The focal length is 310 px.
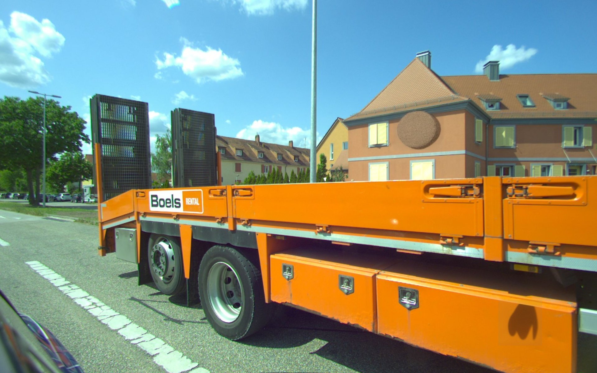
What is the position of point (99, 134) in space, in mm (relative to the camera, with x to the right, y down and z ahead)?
(-3408, -867, 5440)

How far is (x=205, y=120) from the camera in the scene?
7002mm

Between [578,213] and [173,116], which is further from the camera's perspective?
[173,116]

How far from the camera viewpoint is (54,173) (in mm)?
67396

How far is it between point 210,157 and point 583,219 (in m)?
6.60

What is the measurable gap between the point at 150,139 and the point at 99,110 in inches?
37.4

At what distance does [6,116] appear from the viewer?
31.1m

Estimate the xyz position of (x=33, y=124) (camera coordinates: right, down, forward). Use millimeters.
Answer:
(-28819, -6540, 34379)

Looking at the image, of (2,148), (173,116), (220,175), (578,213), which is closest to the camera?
(578,213)

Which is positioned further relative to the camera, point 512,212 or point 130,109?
point 130,109

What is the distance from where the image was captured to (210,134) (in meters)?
7.10

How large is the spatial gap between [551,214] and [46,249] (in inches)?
416

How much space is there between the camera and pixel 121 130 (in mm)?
5739

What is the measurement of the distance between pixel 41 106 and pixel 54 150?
5.16 metres

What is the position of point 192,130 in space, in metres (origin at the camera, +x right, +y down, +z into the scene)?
(-2.20, -1.17, 6.74)

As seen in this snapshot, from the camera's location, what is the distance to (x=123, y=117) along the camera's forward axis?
5.76 m

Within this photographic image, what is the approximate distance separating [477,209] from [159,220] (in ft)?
12.0

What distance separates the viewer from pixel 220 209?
3045 mm

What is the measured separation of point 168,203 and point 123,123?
2.84 metres

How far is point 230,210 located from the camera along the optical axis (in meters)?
2.90

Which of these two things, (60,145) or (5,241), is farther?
(60,145)

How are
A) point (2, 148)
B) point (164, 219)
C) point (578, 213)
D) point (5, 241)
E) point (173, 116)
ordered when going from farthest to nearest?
point (2, 148) > point (5, 241) > point (173, 116) > point (164, 219) > point (578, 213)

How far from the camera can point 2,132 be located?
27.0 meters
